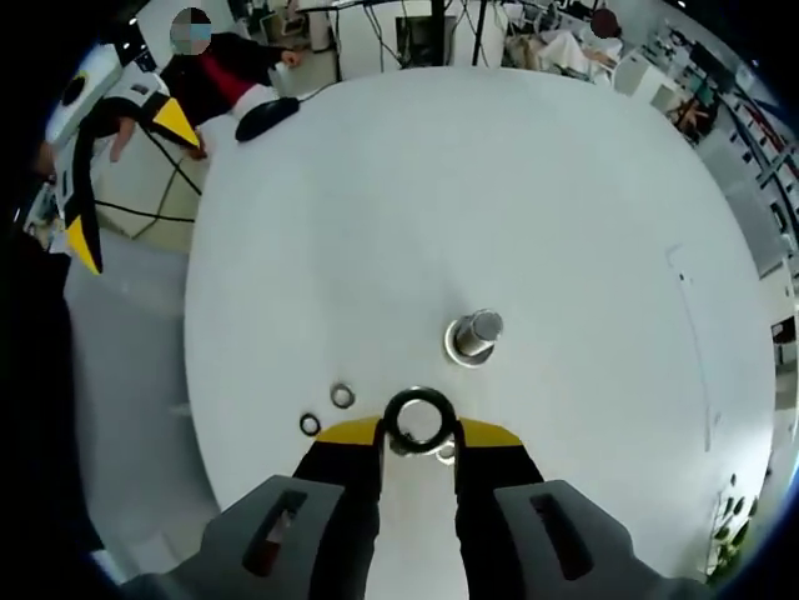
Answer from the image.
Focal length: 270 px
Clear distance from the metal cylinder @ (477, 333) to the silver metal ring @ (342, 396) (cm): 8.1
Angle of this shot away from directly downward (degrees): 18
